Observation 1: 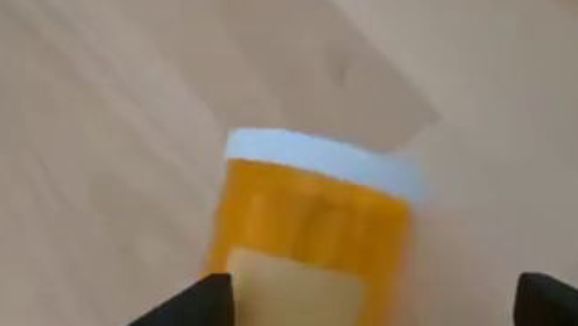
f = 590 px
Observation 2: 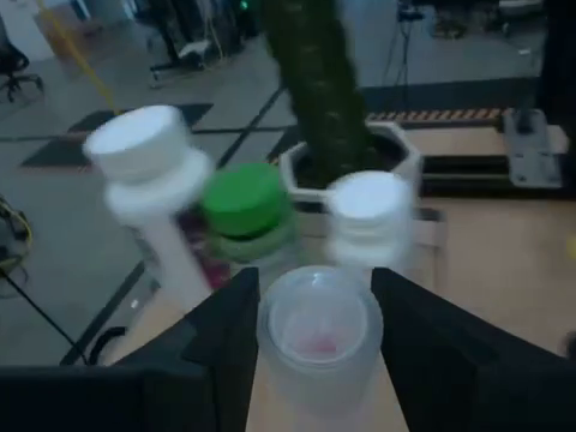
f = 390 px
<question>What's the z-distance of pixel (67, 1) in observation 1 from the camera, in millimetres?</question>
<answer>186</answer>
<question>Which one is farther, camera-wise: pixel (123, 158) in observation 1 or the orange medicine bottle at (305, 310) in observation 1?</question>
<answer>pixel (123, 158) in observation 1</answer>
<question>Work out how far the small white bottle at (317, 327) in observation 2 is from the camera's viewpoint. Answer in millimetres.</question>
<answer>93</answer>
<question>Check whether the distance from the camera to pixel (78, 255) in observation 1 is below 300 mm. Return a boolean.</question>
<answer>True</answer>
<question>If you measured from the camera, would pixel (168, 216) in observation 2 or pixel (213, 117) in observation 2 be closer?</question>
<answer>pixel (168, 216) in observation 2</answer>
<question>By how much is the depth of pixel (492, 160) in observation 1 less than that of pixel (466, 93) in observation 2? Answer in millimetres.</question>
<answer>2120</answer>
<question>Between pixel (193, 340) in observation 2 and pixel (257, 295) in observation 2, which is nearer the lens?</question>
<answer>pixel (193, 340) in observation 2</answer>
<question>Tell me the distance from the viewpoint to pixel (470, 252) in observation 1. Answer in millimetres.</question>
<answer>144</answer>
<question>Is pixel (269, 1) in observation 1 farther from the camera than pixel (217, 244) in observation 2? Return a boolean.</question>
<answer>False</answer>
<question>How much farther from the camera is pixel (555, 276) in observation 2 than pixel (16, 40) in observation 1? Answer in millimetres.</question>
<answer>190</answer>
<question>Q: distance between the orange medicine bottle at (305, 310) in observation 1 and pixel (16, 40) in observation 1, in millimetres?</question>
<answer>129</answer>
